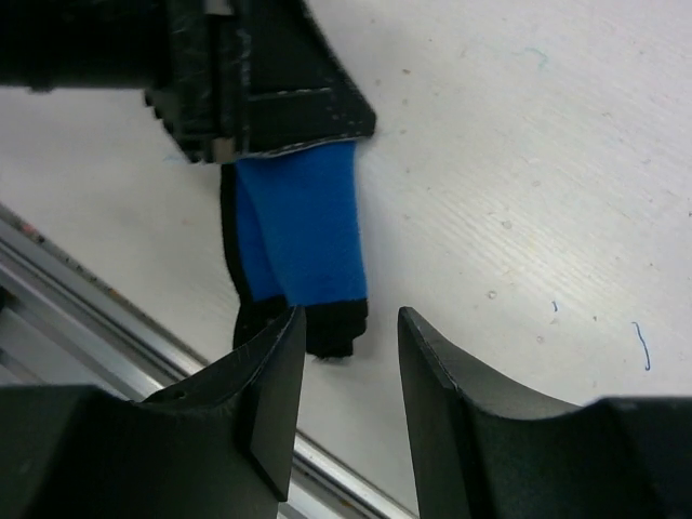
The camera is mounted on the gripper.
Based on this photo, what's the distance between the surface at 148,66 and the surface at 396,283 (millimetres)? 142 millimeters
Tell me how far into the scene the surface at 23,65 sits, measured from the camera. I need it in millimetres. 119 millimeters
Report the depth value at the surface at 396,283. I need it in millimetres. 219 millimeters
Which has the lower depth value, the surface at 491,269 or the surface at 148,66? the surface at 148,66
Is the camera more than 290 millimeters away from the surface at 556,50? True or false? false
